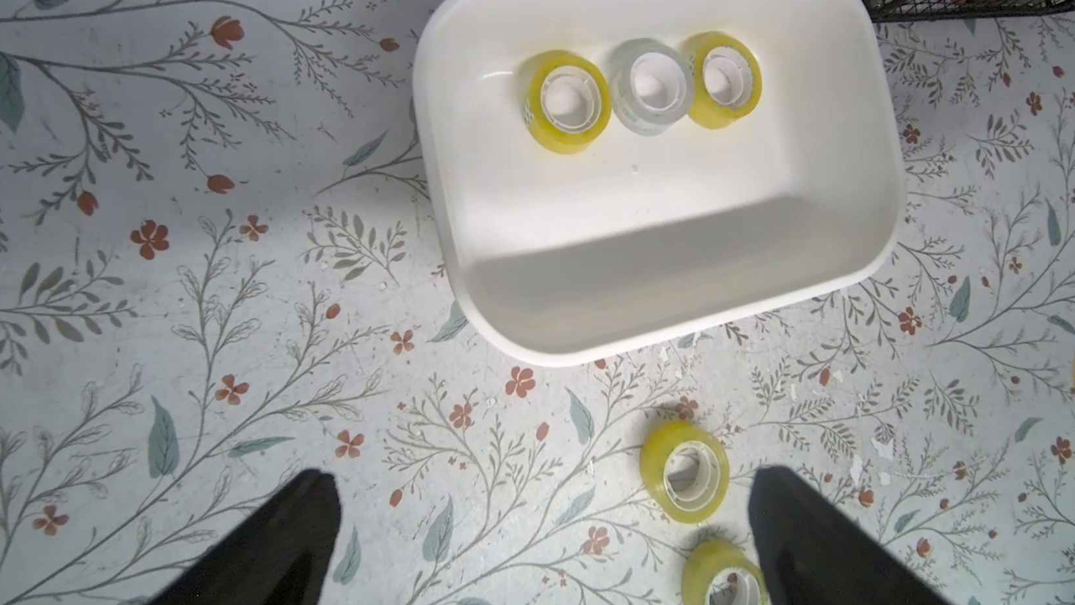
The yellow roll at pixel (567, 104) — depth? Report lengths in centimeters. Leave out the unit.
26.1
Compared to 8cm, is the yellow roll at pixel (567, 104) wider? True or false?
False.
